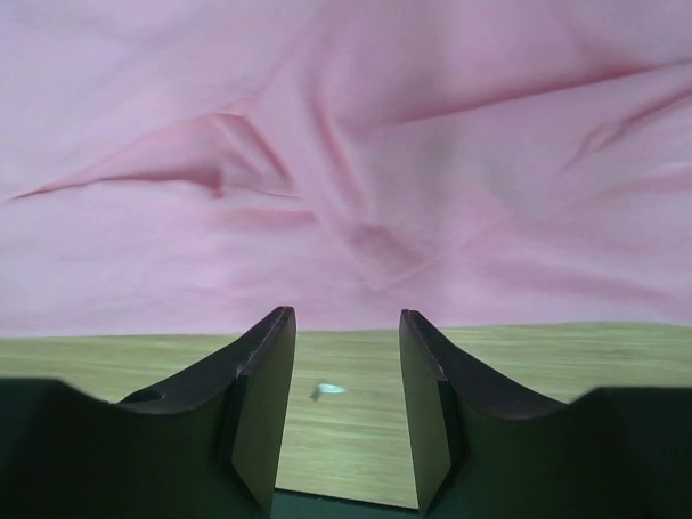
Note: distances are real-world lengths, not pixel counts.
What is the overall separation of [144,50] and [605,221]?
224 millimetres

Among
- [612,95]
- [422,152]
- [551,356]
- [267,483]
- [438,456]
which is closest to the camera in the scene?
[438,456]

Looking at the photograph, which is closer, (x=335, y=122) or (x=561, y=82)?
(x=561, y=82)

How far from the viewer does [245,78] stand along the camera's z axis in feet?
0.68

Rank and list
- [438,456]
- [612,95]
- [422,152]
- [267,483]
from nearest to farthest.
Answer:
[438,456] → [267,483] → [612,95] → [422,152]

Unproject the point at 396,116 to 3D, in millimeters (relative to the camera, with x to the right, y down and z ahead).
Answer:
(22, -62, 193)

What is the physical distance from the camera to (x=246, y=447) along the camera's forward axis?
0.281ft

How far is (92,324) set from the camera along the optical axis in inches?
12.11

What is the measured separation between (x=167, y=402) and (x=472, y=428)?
4.5 cm

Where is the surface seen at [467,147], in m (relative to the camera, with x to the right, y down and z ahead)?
(0.052, -0.048, 0.189)

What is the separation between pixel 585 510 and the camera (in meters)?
0.04

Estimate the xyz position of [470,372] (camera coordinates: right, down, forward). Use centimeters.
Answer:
(2.5, 2.3, 8.9)

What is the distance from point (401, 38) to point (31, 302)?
0.31m

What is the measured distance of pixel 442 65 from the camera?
180 millimetres

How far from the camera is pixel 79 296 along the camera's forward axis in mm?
300

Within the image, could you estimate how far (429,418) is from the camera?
0.302 ft

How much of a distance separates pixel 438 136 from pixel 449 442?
0.482 feet

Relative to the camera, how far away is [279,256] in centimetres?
24.0

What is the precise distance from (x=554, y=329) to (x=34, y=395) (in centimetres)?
21.6

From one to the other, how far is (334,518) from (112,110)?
297mm

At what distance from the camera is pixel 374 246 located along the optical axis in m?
0.22

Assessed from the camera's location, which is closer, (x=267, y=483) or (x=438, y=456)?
(x=438, y=456)

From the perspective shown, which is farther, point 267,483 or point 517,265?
point 517,265
